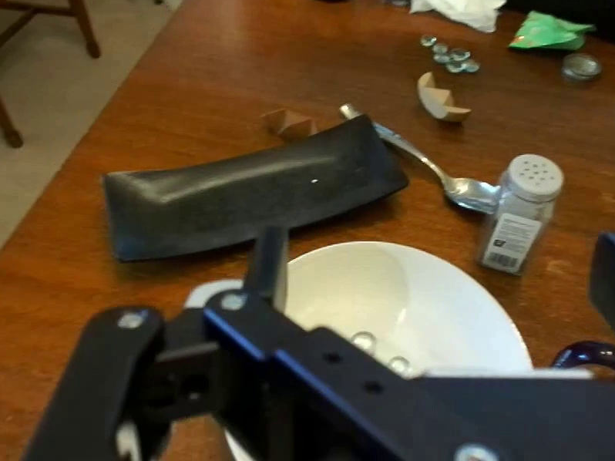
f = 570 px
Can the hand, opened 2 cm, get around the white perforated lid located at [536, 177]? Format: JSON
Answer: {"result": false}
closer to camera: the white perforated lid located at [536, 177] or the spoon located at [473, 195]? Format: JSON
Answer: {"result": "white perforated lid"}
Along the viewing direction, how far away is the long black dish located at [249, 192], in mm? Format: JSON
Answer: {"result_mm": 509}
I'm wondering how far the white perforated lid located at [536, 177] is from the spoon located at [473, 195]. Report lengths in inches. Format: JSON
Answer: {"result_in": 4.3}
